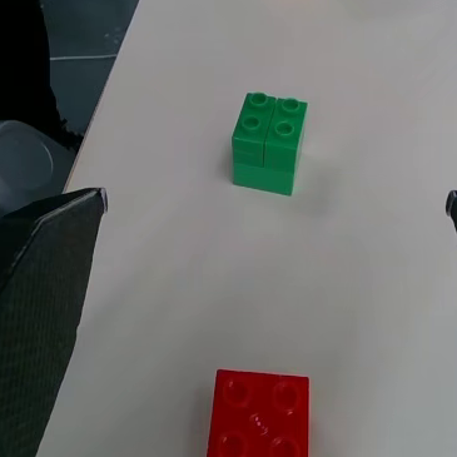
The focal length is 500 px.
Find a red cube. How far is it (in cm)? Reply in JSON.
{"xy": [259, 420], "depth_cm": 15.0}
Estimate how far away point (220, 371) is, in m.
0.160
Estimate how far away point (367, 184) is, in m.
0.250
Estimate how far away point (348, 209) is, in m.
0.241
